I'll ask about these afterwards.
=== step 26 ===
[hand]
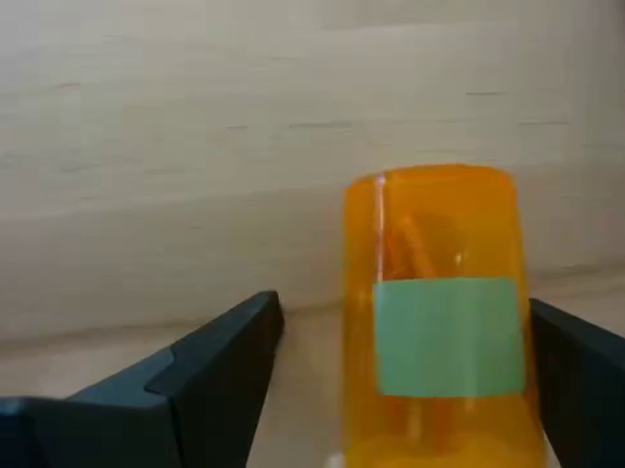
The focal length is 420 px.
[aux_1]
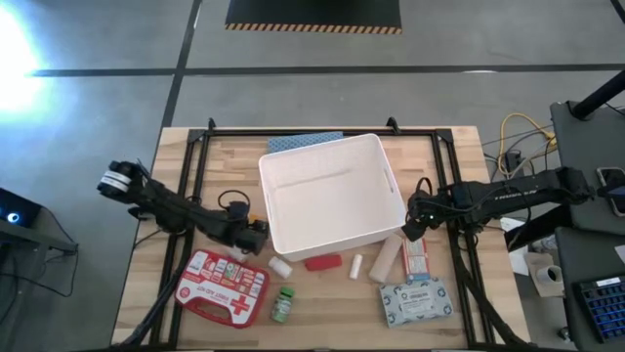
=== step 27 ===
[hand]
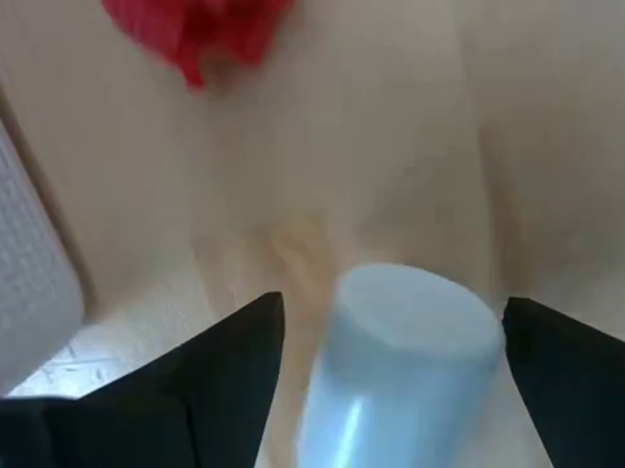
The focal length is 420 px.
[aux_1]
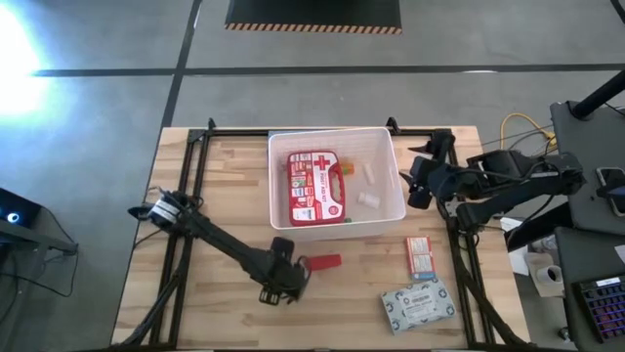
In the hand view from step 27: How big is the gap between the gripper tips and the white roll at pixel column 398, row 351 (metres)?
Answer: 0.017
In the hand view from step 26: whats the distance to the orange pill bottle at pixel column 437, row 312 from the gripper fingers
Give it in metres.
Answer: 0.029
